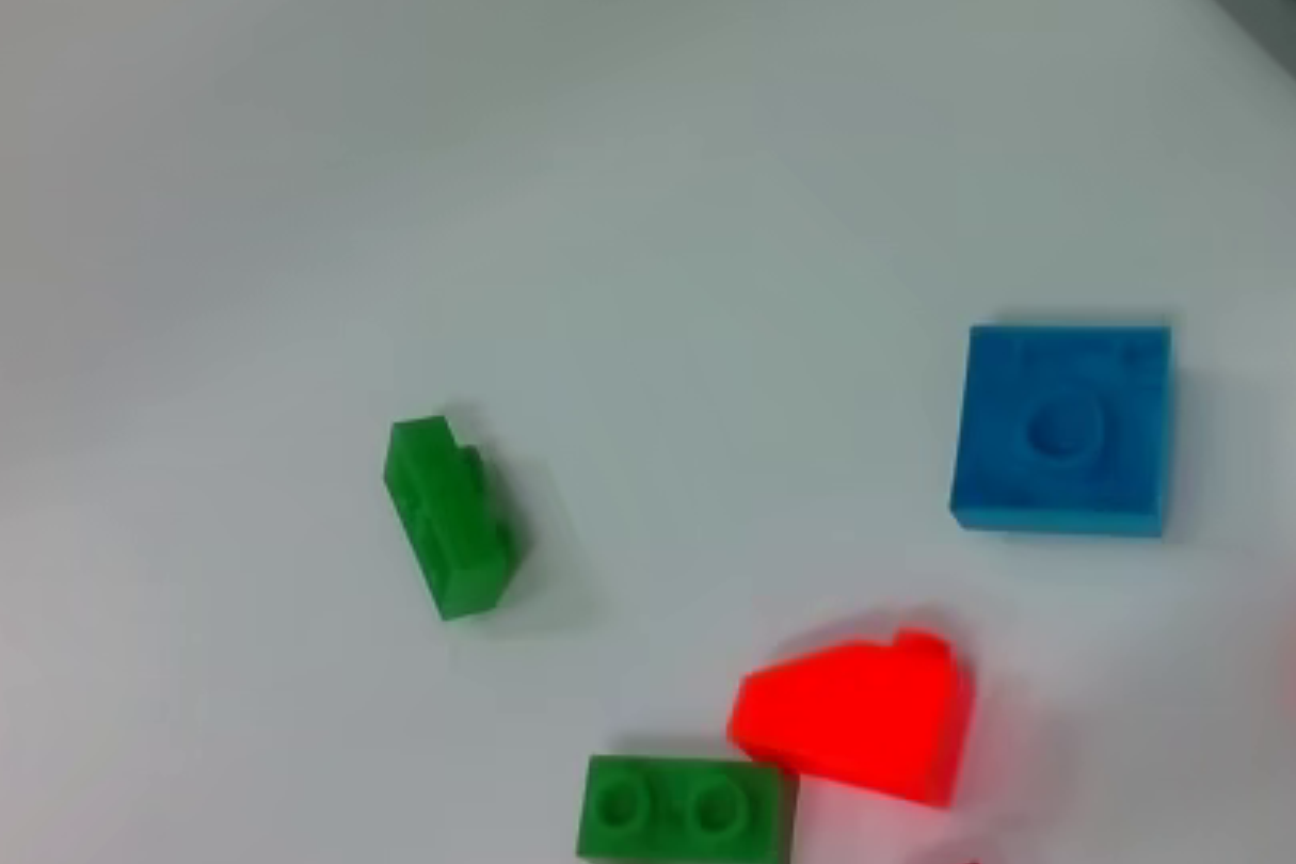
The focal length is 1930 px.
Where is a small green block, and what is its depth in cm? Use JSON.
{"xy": [657, 814], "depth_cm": 29.4}
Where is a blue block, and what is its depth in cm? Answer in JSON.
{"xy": [1067, 401], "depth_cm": 30.3}
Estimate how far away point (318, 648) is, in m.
0.34
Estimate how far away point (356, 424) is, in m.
0.36
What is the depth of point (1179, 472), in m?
0.30
